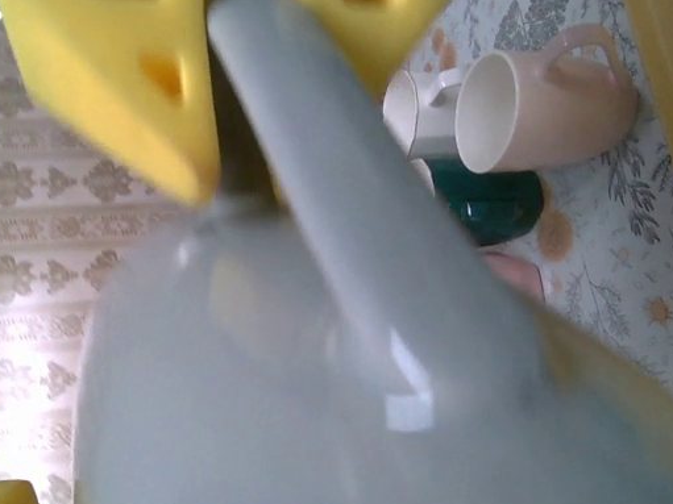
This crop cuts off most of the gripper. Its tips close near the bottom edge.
[request] How far to the side of the end effector does the handle near (448, 79) lie? No need to be exact.
[reply] Right: 5in.
[request] how much up/down does the arm need to go, in the gripper frame, to face the mug near (534, 109) straight on
No need to be exact.
[reply] Up: 2in.
[request] Estimate the camera's range to the handle near (448, 79). No need to be exact.
[reply] 16in.
[request] How far forward until the jaws are level with the mug near (534, 109)? No need to be exact.
[reply] 11in.
